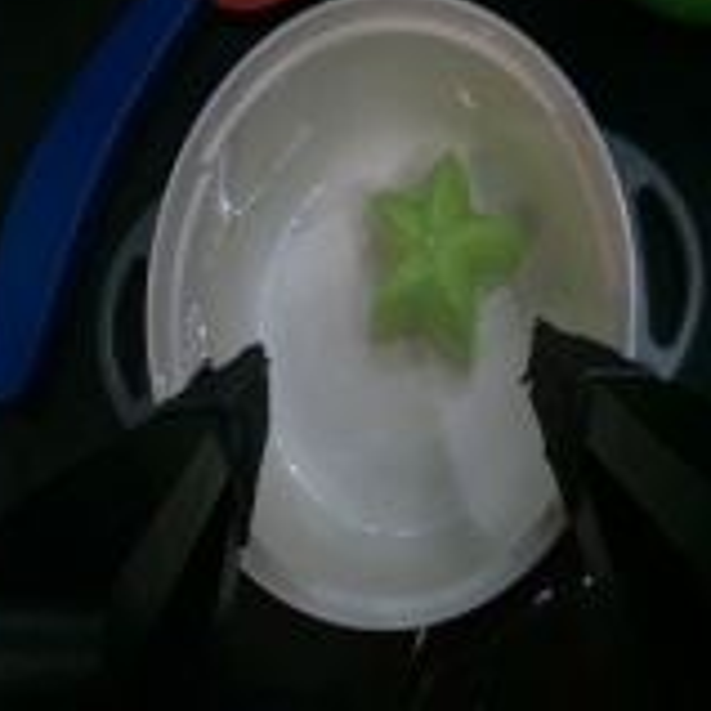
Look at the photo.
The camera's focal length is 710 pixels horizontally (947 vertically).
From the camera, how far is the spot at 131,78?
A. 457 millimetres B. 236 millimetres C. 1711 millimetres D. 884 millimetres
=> B
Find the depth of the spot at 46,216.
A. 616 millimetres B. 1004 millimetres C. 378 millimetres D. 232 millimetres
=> D
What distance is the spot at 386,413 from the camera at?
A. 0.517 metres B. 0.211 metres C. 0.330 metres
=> B
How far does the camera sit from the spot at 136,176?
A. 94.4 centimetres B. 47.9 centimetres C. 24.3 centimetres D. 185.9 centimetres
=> C
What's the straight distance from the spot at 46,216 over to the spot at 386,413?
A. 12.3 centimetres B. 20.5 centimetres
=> A
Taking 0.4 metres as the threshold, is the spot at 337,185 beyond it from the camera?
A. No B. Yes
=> A
